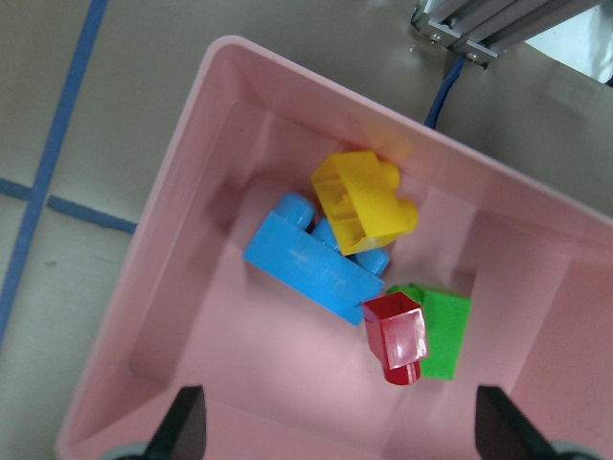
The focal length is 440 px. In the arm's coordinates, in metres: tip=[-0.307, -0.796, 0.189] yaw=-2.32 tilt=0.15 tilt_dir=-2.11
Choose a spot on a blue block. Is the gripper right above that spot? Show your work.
Blue block: pixel (305, 261)
Going straight down, the gripper lands at: (293, 288)
Gap right in the image ~ 0.006 m
Gap up in the image ~ 0.026 m
Image right, in the arm's axes = (cos(yaw), sin(yaw)) = (cos(-2.32), sin(-2.32)) = (-0.681, -0.732)
Image up, in the arm's axes = (-sin(yaw), cos(yaw)) = (0.732, -0.681)
Move = gap right * image right + gap up * image up = 0.006 * (-0.681, -0.732) + 0.026 * (0.732, -0.681) = (0.015, -0.022) m
New position = tip + move = (-0.307, -0.796) + (0.015, -0.022) = (-0.292, -0.818) m
Length of the move = sqrt(0.015**2 + (-0.022)**2) = 0.027 m
Lined up (within 0.02 m)? 0.027 >= 0.02, so no
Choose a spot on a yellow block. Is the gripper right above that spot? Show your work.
Yellow block: pixel (354, 184)
Going straight down, the gripper lands at: (293, 288)
Gap right in the image ~ 0.037 m
Gap up in the image ~ 0.077 m
Image right, in the arm's axes = (cos(yaw), sin(yaw)) = (cos(-2.32), sin(-2.32)) = (-0.681, -0.732)
Image up, in the arm's axes = (-sin(yaw), cos(yaw)) = (0.732, -0.681)
Move = gap right * image right + gap up * image up = 0.037 * (-0.681, -0.732) + 0.077 * (0.732, -0.681) = (0.031, -0.080) m
New position = tip + move = (-0.307, -0.796) + (0.031, -0.080) = (-0.276, -0.876) m
Length of the move = sqrt(0.031**2 + (-0.080)**2) = 0.086 m
Lined up (within 0.02 m)? 0.086 >= 0.02, so no
